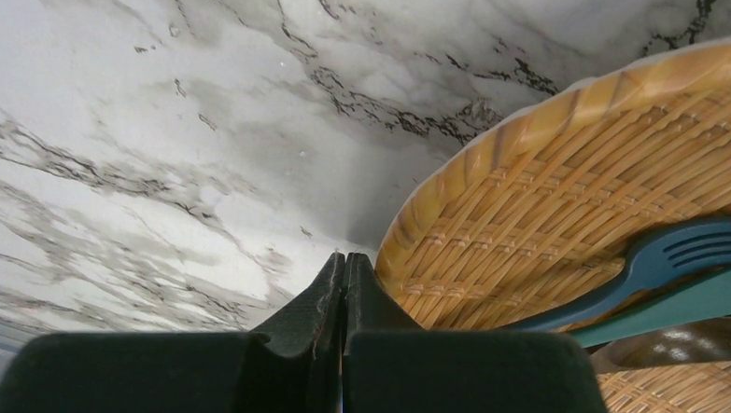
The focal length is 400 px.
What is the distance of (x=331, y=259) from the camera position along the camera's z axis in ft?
0.435

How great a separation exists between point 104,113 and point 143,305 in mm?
142

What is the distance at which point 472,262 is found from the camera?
0.127 metres

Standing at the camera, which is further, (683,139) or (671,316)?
(671,316)

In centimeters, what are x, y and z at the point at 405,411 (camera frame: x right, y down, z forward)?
(0.3, 1.5, 3.0)

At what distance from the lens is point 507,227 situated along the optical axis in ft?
0.379

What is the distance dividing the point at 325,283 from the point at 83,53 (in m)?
0.097

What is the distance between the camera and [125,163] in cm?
14.9

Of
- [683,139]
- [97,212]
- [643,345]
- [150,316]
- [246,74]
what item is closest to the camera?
[683,139]

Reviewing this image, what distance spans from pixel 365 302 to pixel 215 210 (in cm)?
9.0

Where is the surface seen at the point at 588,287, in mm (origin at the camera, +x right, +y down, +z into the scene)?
(74, 27, 132)

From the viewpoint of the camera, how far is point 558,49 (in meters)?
0.093

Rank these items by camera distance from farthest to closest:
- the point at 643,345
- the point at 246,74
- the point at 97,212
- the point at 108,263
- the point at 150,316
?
the point at 150,316 → the point at 108,263 → the point at 97,212 → the point at 643,345 → the point at 246,74

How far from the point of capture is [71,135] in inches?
5.66

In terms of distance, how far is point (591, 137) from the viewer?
0.289ft

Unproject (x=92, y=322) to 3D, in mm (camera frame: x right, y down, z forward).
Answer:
(-182, 78, 269)

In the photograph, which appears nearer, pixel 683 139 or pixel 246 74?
pixel 683 139

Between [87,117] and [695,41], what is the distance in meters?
0.172

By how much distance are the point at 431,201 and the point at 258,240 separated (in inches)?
3.56

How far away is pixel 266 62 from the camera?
10.9 centimetres

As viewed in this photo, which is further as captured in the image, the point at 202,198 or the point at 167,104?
the point at 202,198

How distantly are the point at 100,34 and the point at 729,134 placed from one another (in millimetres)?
157

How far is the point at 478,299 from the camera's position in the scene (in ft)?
0.464
